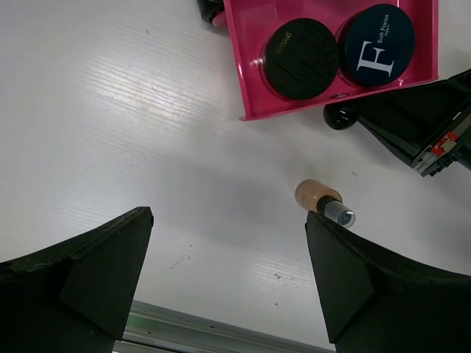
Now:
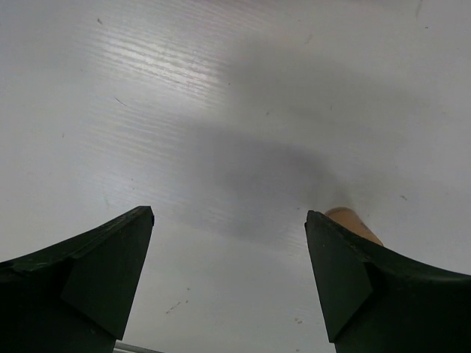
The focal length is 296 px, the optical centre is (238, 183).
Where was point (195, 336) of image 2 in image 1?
[193, 291]
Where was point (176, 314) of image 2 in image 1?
[179, 269]
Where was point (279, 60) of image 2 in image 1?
hidden
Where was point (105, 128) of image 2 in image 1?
[140, 109]
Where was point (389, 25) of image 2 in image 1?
hidden
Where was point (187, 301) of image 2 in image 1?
[189, 257]
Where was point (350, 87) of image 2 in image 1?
hidden
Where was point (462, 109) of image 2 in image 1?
hidden
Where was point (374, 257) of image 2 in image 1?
on the gripper
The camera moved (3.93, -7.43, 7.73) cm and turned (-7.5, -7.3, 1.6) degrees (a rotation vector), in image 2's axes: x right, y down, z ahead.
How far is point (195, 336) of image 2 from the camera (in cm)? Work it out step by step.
In image 1: (193, 291)
Lens distortion: small
Corrected for the turn = (193, 291) rotated by (7.5, 7.3, -1.6) degrees = (234, 249)
Shift in y = 249 - 336 = -87 px
Pixels from centre = 249 - 183 = 66 px
Depth = (focal length * move down - pixels from centre * move ahead) / shift = (296 * (-7.43) - 66 * 7.73) / (-87) = (-2199.28 - 510.18) / (-87) = -2709.46 / (-87) = 31.1 cm
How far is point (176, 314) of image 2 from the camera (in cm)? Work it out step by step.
In image 1: (179, 269)
Lens distortion: small
Corrected for the turn = (179, 269) rotated by (7.5, 7.3, -1.6) degrees = (220, 228)
Shift in y = 228 - 314 = -86 px
Pixels from centre = 228 - 183 = 45 px
Depth = (focal length * move down - pixels from centre * move ahead) / shift = (296 * (-7.43) - 45 * 7.73) / (-86) = (-2199.28 - 347.85) / (-86) = -2547.13 / (-86) = 29.6 cm
